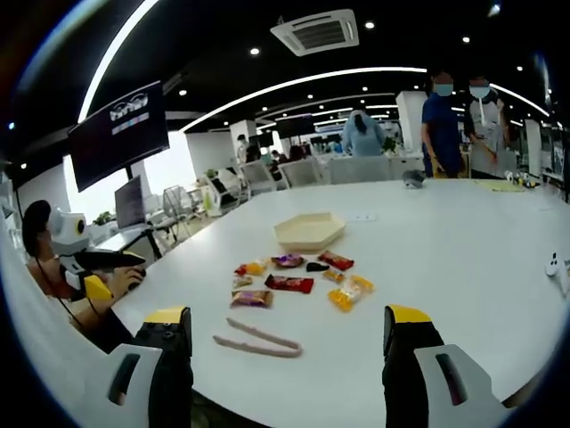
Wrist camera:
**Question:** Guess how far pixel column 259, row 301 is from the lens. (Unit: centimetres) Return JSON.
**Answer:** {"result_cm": 31.8}

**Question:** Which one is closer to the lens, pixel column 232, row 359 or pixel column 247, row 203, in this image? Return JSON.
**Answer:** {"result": "pixel column 232, row 359"}

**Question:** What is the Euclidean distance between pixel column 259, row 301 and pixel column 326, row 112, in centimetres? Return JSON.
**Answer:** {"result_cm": 655.2}

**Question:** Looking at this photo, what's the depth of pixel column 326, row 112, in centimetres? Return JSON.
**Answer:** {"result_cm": 550.3}

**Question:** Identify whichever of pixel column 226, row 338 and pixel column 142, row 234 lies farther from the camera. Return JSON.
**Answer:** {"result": "pixel column 142, row 234"}

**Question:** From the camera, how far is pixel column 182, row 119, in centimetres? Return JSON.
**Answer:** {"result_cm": 415.6}

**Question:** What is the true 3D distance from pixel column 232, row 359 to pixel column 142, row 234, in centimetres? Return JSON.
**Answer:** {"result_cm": 71.2}

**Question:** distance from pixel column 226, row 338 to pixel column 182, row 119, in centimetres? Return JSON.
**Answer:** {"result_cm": 574.9}

